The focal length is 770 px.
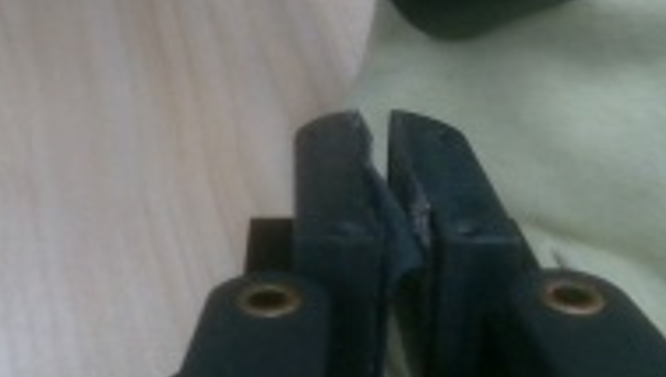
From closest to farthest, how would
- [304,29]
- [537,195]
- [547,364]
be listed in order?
[547,364]
[537,195]
[304,29]

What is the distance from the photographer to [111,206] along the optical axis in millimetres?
144

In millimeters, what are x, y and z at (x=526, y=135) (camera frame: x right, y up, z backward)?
(27, 8, -109)

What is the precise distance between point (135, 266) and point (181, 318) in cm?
1.3

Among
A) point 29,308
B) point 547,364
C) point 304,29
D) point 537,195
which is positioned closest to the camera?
point 547,364

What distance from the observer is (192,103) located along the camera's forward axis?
0.500 feet

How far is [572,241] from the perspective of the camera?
109 mm

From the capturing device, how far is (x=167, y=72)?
0.156m

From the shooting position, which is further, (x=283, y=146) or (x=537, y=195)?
(x=283, y=146)

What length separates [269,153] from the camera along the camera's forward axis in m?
0.146

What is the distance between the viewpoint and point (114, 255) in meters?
0.139

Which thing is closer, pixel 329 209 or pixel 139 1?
pixel 329 209

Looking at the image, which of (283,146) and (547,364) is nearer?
(547,364)

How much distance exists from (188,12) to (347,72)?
0.125 feet

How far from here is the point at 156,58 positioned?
157 millimetres

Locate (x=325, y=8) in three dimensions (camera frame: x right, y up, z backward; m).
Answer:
(-0.002, 0.038, -0.160)

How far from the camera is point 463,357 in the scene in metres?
0.073

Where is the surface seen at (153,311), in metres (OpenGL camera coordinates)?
(-0.031, -0.021, -0.135)

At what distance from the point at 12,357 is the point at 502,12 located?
99mm

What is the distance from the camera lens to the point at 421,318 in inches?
2.94

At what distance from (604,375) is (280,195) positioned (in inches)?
3.55

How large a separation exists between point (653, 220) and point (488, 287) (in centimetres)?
4.6

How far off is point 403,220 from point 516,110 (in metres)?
0.039
